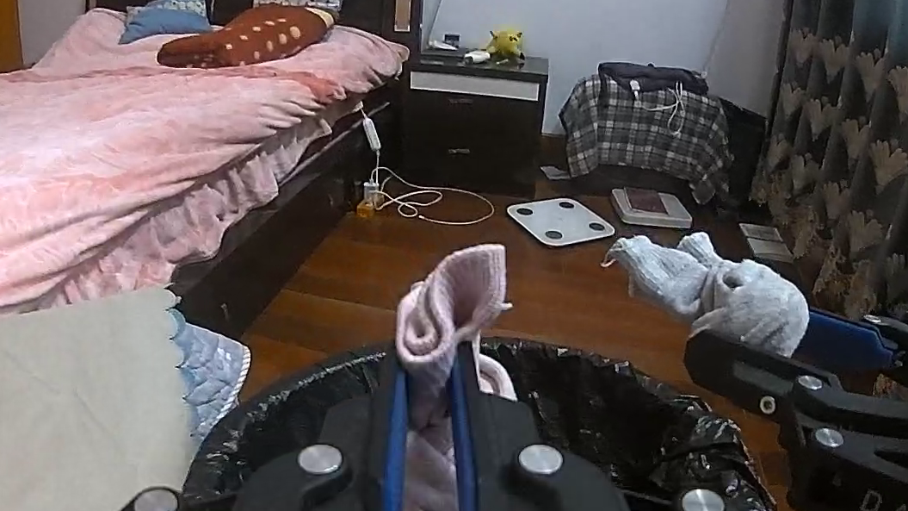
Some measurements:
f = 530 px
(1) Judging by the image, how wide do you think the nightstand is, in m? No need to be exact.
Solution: 0.5
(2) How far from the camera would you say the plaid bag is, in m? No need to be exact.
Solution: 1.8
